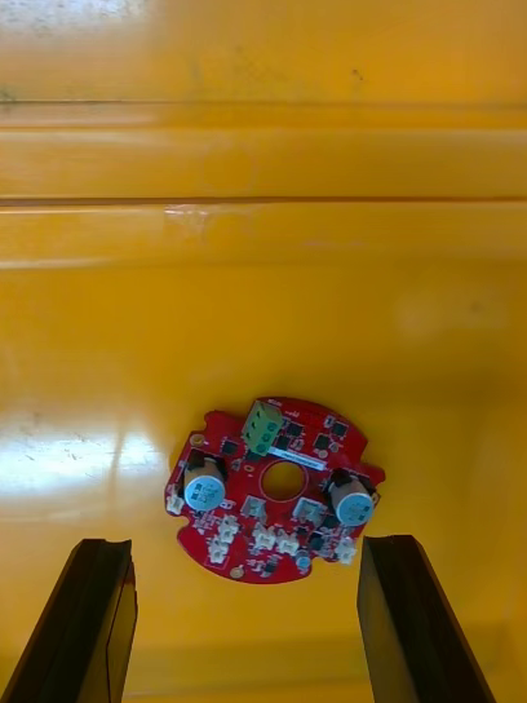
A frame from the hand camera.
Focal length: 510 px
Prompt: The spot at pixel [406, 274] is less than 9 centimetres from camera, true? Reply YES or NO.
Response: NO

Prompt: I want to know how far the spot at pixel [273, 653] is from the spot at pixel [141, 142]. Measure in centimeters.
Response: 28.0

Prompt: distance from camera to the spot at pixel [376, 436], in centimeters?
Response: 22.6

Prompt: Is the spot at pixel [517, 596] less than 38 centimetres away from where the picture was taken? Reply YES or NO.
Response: YES

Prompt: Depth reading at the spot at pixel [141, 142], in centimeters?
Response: 10.6

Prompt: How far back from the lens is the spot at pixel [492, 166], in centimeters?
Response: 11.4

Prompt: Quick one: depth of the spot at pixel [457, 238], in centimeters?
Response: 12.1

